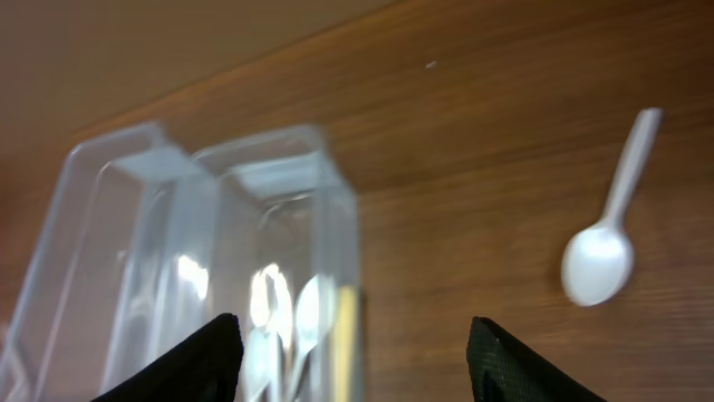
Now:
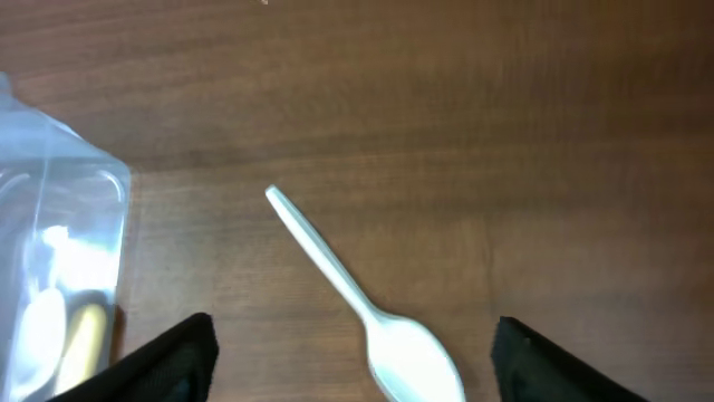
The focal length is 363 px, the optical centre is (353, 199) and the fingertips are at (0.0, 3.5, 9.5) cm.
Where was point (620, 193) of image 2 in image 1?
out of view
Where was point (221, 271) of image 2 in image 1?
[434, 257]
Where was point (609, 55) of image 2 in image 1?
out of view
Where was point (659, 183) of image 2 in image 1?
out of view
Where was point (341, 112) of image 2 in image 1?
[510, 132]
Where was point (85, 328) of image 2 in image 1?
[344, 304]
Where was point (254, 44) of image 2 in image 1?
[430, 95]
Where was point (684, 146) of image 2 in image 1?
out of view
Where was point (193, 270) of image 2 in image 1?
[411, 259]
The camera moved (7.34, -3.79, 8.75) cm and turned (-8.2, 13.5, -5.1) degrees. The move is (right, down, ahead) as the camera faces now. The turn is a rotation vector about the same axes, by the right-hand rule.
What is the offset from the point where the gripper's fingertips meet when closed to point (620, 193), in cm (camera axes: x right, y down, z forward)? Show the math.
Match in image 1: out of view, so can't triangulate
Depth ≈ 21.0 cm
Right of the camera ≈ 15.6 cm
Down from the camera ≈ -0.4 cm
From the fingertips = (right, down, depth) − fingertips = (15.6, -0.4, 21.0) − (0.0, 3.5, 9.5) = (15.6, -3.9, 11.5) cm
Between the fingers? no
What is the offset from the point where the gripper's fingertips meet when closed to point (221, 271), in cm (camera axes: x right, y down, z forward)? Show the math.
Match in image 1: (434, 257)
Lens distortion: small
Corrected for the turn = (434, 257) rotated by (8.2, -13.5, 5.1) degrees = (344, 207)
Parallax in x = 344 − 221 = 123 px
Pixels from centre = 344 − 353 = -9 px
Depth = (focal length × move right − pixels from centre × move ahead) / parallax = (363 × 7.34 − (-9) × 8.75) / 123 = (2664.42 − (-78.75)) / 123 = 2743.17 / 123 = 22.3 cm
Right of the camera = (x − centre x) × depth / focal length = (221 − 353) × 22.3 / 363 = -8.1 cm
Down from the camera = (y − centre y) × depth / focal length = (271 − 199) × 22.3 / 363 = 4.4 cm
From the fingertips = (right, down, depth) − fingertips = (-8.1, 4.4, 22.3) − (0.0, 3.5, 9.5) = (-8.1, 0.9, 12.8) cm
Between the fingers? no
